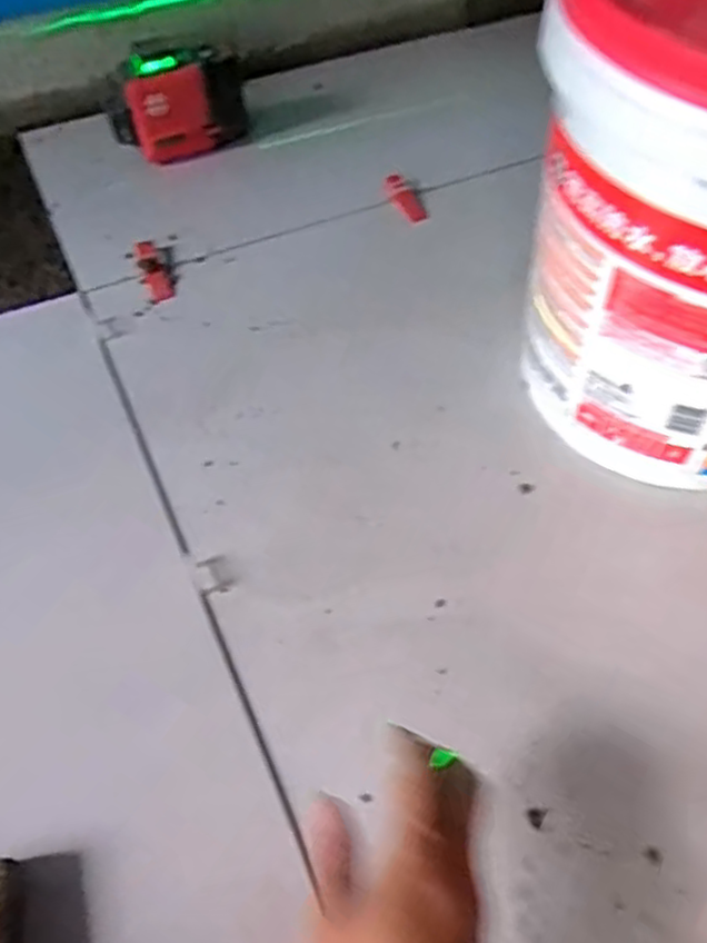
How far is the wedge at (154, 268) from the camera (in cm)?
82.1
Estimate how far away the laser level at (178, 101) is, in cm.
92.2
